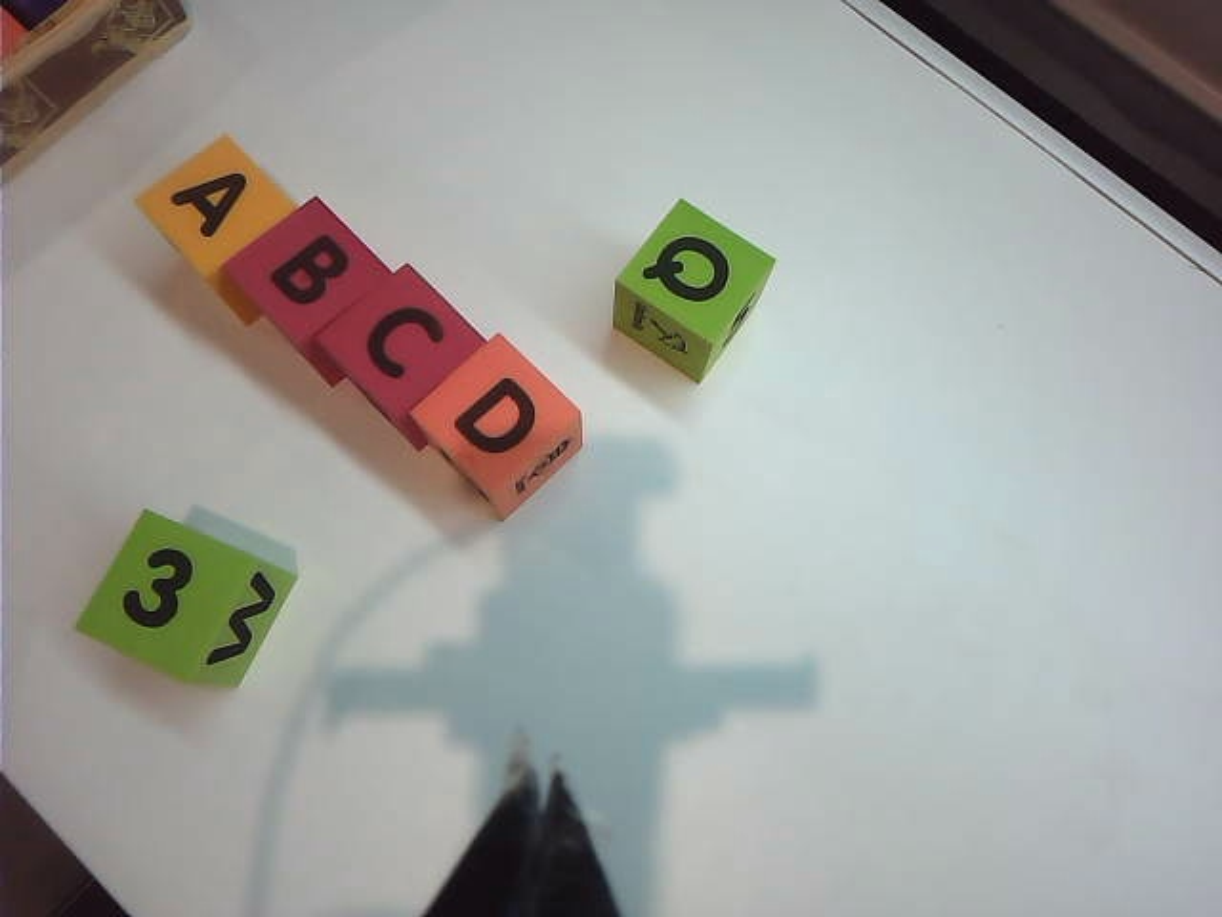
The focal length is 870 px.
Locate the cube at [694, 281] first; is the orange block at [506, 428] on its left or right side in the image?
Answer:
Left.
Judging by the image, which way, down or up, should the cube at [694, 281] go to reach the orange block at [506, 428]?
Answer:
Down.
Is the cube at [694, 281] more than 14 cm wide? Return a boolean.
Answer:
False
